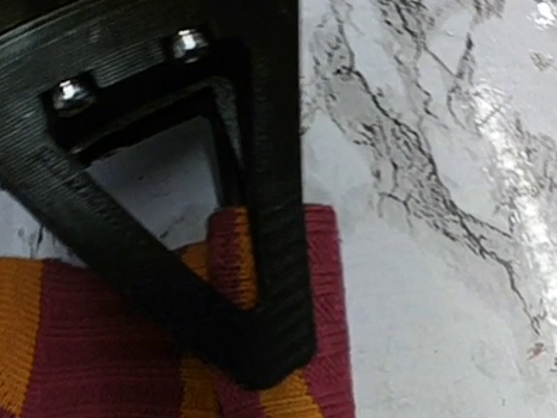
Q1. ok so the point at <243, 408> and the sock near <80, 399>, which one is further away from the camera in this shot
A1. The sock near <80, 399> is the farther one.

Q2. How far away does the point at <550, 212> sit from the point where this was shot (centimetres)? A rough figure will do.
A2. The depth is 10 cm.

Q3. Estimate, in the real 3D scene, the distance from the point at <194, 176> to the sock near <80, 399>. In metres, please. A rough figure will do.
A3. ~0.07 m

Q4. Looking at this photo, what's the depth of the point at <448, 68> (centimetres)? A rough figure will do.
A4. Approximately 12 cm.

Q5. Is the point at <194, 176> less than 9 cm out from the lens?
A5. no

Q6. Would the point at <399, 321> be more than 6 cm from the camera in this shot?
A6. yes

